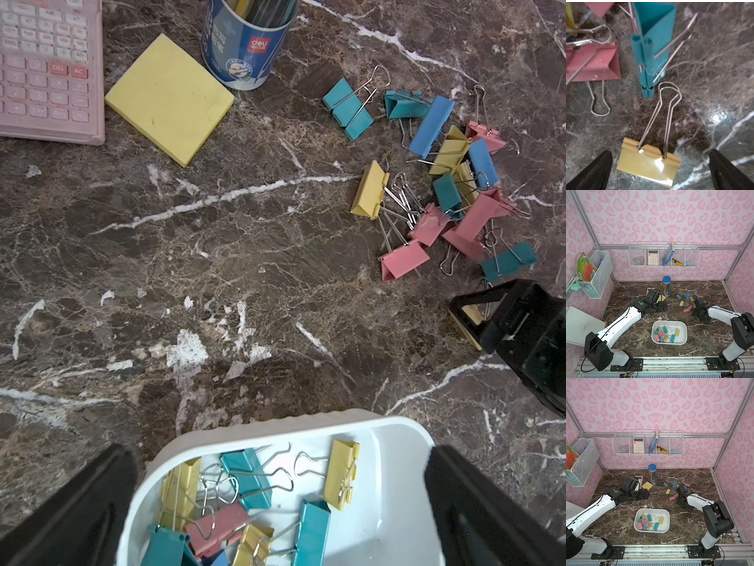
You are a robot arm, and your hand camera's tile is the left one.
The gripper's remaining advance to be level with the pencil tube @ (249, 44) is 9 inches.
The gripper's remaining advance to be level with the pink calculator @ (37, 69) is 8 inches.
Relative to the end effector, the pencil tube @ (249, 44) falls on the left.
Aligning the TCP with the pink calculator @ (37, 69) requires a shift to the left.
